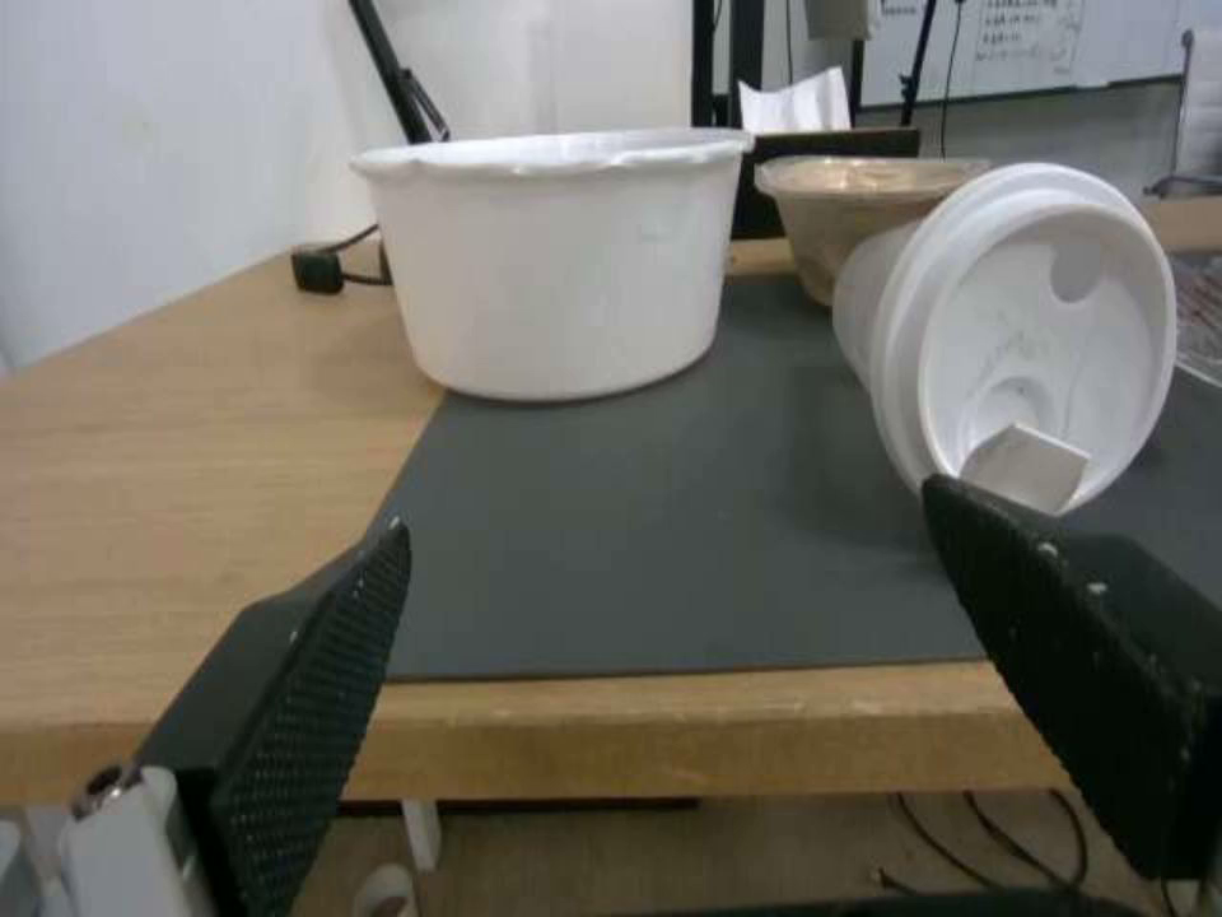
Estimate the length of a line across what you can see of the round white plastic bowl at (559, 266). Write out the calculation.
Actual size ≈ 18.4 cm
Edge pixels: (394, 277), (724, 257)
Apparent size = √((724 - 394)² + (277 - 257)²) = 331 px
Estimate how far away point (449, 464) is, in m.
0.29
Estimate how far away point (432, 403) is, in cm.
35.7
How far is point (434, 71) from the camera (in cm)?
72.2
